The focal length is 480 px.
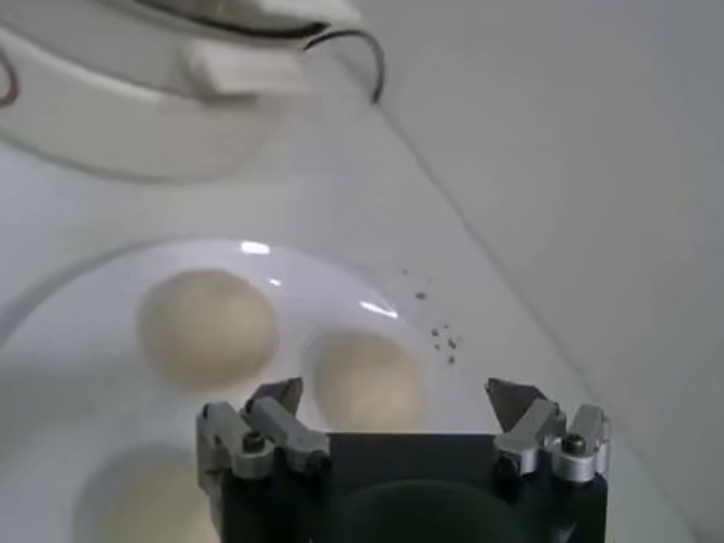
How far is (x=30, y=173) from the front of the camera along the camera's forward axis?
0.329 m

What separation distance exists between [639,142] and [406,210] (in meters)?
0.229

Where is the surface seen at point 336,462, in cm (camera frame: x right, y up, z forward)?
(-0.8, -5.9, 14.9)

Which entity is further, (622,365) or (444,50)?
(444,50)

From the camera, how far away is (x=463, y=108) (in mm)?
576

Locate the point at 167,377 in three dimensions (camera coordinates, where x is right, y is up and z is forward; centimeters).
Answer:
(-11.8, -6.4, 29.6)

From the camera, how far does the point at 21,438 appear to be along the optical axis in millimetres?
241

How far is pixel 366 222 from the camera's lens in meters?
0.454

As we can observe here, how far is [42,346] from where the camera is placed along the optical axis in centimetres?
26.4

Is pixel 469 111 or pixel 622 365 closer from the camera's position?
pixel 622 365

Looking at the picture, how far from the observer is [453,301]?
45.2cm

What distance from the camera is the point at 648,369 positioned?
470 millimetres

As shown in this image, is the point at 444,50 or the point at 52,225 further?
the point at 444,50

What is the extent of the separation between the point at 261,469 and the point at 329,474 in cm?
2.0

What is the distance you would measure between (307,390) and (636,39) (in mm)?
426

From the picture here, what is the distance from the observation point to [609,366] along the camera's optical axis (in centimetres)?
49.7

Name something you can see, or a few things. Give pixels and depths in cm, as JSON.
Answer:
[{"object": "baozi", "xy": [367, 381], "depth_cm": 36.2}]

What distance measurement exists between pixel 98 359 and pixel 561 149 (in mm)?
458
